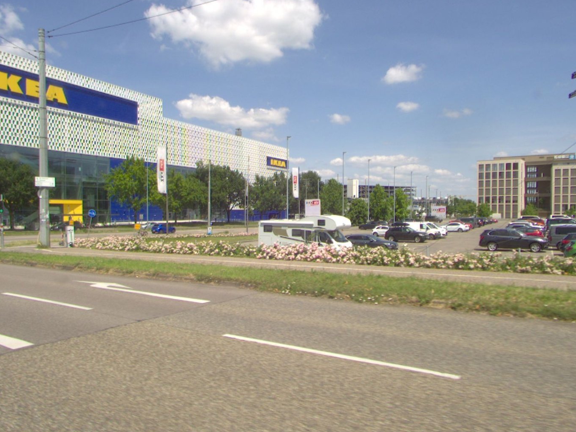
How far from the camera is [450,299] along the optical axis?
767 centimetres

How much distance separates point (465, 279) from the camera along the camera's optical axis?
10.1 metres

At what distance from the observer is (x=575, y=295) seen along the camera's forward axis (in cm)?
743

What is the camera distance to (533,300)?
23.9ft

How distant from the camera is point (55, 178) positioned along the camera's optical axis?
2333 centimetres

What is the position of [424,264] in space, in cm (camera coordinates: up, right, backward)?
(-143, 419, -1304)

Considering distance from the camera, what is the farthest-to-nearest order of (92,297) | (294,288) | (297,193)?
(297,193) → (294,288) → (92,297)

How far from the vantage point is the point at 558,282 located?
31.8ft

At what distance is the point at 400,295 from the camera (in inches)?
320

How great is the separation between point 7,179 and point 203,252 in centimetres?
5782

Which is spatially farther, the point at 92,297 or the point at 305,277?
the point at 305,277

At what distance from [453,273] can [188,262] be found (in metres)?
7.67

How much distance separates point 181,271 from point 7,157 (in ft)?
222

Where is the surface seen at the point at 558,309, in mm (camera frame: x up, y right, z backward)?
(-1428, 4304, -6815)

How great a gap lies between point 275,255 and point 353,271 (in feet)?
15.3

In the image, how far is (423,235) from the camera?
44.3 m

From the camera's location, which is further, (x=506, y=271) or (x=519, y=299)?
(x=506, y=271)

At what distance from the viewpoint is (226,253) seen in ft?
55.6

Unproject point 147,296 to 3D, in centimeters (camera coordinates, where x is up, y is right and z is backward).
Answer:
(-160, -292, -853)

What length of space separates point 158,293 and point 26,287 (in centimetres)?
329

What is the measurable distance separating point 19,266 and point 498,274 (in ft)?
49.0

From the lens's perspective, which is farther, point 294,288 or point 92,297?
point 294,288

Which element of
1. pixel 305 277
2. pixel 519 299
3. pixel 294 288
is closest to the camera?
pixel 519 299
